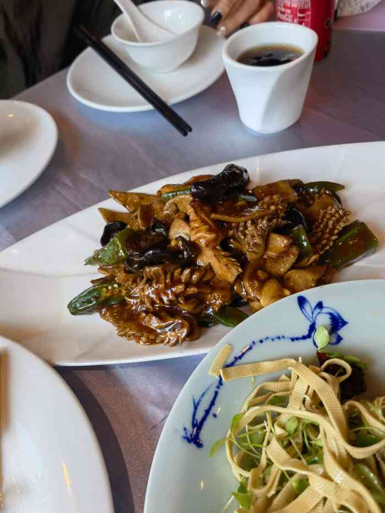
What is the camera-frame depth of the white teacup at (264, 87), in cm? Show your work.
Edge pixels: (269, 21), (269, 133)
True size across the line of sight ≈ 10.0 cm
Apparent size = 133 - 21 = 112 px
Focal length ≈ 400 px
Depth = focal length * true size / apparent size = 400 * 10.0 / 112 = 35.7 cm
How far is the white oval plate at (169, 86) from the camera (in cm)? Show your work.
Edge pixels: (66, 80), (223, 63)
True size across the line of sight ≈ 17.3 cm
Apparent size = sqrt((223 - 66)^2 + (80 - 63)^2) = 158 px
Depth = focal length * true size / apparent size = 400 * 17.3 / 158 = 43.8 cm
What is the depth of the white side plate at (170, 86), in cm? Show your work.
Edge pixels: (66, 79), (223, 64)
True size across the line of sight ≈ 17.3 cm
Apparent size = sqrt((223 - 66)^2 + (79 - 64)^2) = 158 px
Depth = focal length * true size / apparent size = 400 * 17.3 / 158 = 43.8 cm
